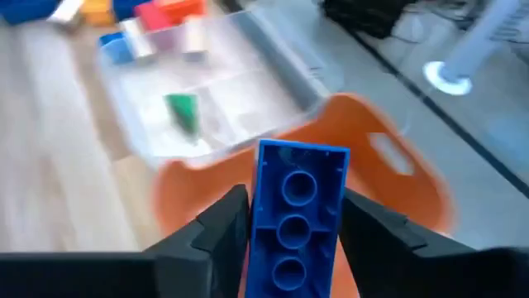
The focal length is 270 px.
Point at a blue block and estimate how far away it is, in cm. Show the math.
Position in the image: (302, 169)
Endpoints: (252, 217), (337, 227)
Span in the image = √((337 − 252)² + (227 − 217)²) = 86 px
Actual span ≈ 3.0 cm
Depth = focal length × actual span ÷ span in the image = 270 × 3.0 ÷ 86 = 9.4 cm
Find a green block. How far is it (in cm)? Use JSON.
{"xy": [180, 102], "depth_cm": 27.6}
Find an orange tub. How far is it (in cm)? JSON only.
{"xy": [190, 187], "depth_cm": 22.6}
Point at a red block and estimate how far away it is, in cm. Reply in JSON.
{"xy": [153, 17], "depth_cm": 34.5}
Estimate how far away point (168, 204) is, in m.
0.194
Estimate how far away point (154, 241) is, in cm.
23.6
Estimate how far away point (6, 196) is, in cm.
23.9
